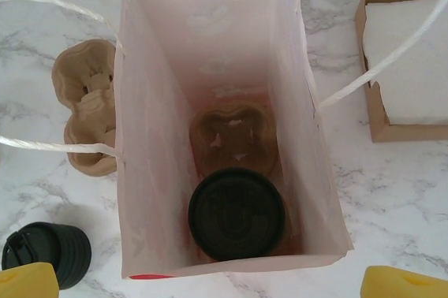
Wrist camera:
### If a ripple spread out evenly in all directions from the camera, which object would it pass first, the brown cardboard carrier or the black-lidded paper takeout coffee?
the black-lidded paper takeout coffee

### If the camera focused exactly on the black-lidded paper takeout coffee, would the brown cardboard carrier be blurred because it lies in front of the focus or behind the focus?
behind the focus

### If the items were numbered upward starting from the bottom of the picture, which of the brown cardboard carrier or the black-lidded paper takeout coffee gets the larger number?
the brown cardboard carrier

